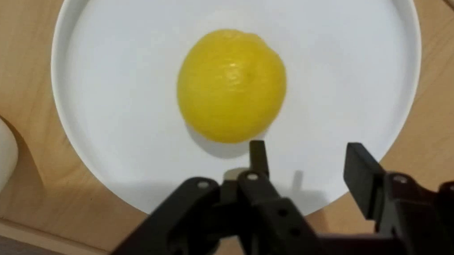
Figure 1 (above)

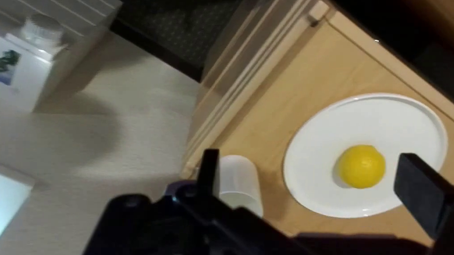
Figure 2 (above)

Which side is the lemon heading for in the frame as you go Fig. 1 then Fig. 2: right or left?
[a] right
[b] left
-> [a] right
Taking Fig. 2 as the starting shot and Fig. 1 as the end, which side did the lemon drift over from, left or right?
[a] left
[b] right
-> [b] right
